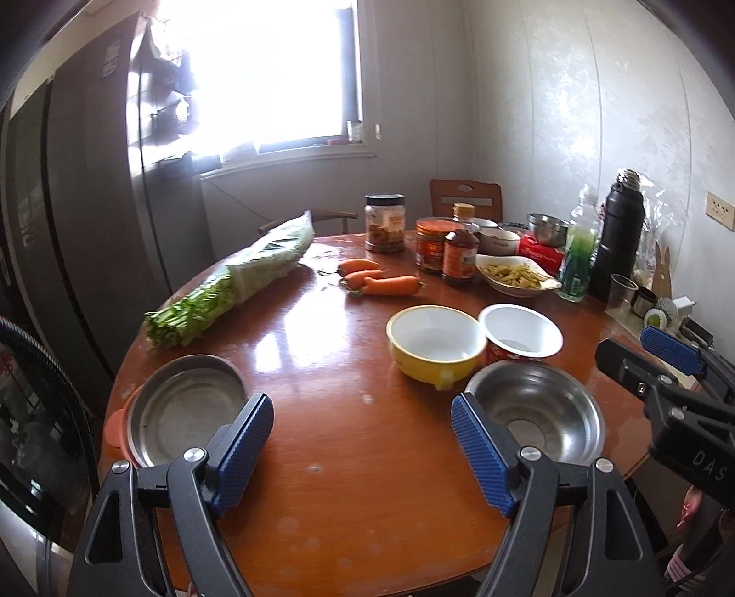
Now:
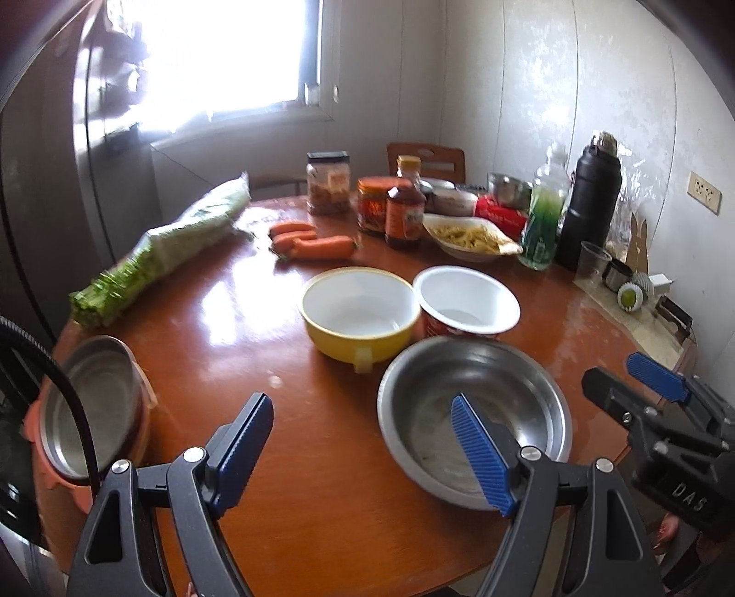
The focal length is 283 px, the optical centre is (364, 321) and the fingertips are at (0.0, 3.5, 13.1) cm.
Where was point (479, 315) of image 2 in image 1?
[529, 344]
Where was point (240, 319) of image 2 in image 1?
[323, 346]
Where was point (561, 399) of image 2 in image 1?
[596, 409]
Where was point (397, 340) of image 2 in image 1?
[470, 364]
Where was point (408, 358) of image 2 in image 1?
[481, 378]
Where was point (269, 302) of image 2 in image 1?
[348, 332]
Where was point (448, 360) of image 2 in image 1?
[509, 380]
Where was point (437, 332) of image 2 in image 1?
[498, 358]
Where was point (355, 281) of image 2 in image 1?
[428, 316]
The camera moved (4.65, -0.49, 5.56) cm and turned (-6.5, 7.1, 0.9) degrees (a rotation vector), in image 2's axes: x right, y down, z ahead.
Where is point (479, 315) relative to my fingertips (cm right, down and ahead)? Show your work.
In image 1: (529, 344)
Lens distortion: too large to triangulate
Depth by eye ~ 29.8 cm
Right of the camera ~ 12.8 cm
Down from the camera ~ -0.7 cm
From the fingertips = (right, down, depth) - fingertips = (12.8, -0.7, 29.8) - (0.0, 3.5, 13.1) = (12.8, -4.2, 16.7) cm
Between the fingers? no
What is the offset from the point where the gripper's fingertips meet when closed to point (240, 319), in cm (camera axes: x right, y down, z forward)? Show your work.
In image 1: (323, 346)
Lens distortion: too large to triangulate
Depth by eye ~ 30.4 cm
Right of the camera ~ -14.4 cm
Down from the camera ~ -0.2 cm
From the fingertips = (right, down, depth) - fingertips = (-14.4, -0.2, 30.4) - (0.0, 3.5, 13.1) = (-14.4, -3.7, 17.3) cm
Between the fingers? no
